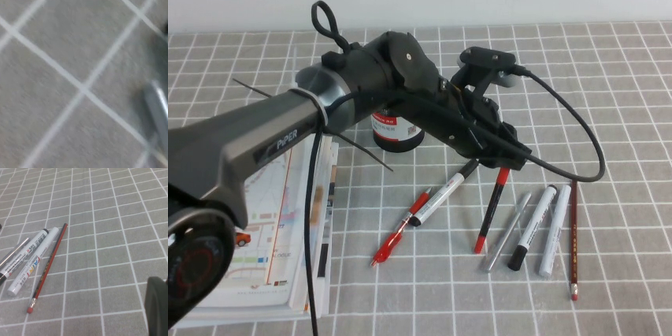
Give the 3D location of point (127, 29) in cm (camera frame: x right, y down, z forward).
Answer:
(2.0, -2.5, 21.5)

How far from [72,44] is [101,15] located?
2.1 centimetres

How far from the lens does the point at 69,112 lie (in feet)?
0.655

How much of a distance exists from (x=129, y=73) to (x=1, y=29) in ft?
0.193

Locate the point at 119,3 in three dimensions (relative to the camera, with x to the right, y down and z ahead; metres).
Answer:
(0.016, -0.037, 0.216)

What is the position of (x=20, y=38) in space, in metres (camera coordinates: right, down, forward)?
(-0.026, -0.019, 0.199)

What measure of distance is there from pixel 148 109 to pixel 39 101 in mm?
50

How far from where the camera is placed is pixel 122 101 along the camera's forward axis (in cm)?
20.8

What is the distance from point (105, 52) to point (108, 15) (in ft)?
0.059

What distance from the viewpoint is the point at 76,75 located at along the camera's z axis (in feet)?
0.668

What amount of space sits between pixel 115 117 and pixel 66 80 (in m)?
0.027

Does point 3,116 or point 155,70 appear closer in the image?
point 3,116

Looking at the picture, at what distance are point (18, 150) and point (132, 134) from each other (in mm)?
49

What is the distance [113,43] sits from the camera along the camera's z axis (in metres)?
0.212

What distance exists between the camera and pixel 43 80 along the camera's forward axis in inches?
7.82

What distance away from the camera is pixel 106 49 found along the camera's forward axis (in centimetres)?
21.0

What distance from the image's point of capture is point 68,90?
0.201m

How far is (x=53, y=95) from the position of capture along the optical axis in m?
0.199

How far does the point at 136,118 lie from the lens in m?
0.208
